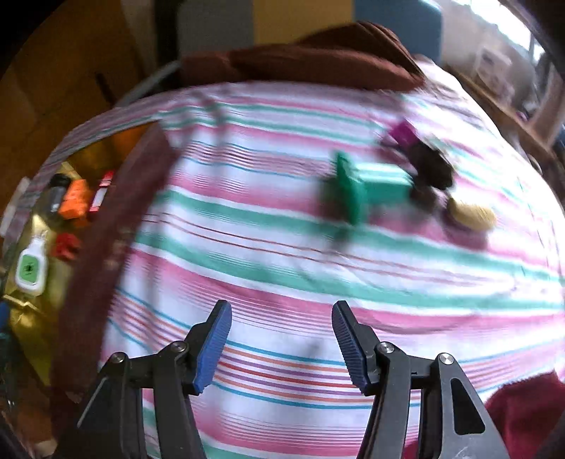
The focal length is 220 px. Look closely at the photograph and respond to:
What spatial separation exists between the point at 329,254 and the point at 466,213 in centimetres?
14.7

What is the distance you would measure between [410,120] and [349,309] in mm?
314

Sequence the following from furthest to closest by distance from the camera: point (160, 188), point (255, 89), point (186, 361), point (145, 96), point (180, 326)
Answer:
point (145, 96)
point (255, 89)
point (160, 188)
point (180, 326)
point (186, 361)

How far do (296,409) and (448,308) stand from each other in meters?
0.14

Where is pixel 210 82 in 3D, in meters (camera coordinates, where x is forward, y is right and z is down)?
(0.334, -0.144, -0.335)

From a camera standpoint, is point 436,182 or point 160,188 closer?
point 436,182

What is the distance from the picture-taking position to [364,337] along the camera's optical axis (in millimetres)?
81

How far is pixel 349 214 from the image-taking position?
0.17 meters

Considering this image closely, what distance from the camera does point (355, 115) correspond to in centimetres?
24.8

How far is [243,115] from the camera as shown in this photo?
0.25 meters

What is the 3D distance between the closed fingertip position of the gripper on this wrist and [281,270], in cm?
3.1

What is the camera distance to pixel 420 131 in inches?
9.27

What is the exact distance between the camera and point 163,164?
190 millimetres

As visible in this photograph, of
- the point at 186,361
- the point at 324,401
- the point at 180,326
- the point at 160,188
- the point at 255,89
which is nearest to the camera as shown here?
the point at 186,361

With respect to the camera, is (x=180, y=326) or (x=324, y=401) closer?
(x=324, y=401)

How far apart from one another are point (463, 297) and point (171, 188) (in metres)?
0.29

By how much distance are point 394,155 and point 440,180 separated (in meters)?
0.07

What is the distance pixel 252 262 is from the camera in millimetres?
156

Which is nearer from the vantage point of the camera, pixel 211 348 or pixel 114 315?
pixel 211 348

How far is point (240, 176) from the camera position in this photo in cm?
19.5

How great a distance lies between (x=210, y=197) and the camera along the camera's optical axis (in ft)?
0.60

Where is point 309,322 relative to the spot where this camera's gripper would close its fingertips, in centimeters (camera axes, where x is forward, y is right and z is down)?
(0.7, 1.8, 1.3)

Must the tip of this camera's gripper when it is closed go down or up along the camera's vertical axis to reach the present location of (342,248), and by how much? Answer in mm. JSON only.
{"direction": "up", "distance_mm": 35}

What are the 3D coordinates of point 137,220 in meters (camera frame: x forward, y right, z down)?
(0.168, -0.132, -0.025)

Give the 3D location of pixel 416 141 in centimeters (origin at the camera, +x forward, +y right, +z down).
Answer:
(16.0, 12.9, -10.0)

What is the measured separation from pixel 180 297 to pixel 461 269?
0.24 metres

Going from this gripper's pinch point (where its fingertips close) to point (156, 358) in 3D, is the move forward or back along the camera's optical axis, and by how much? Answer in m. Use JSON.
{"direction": "back", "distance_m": 0.065}
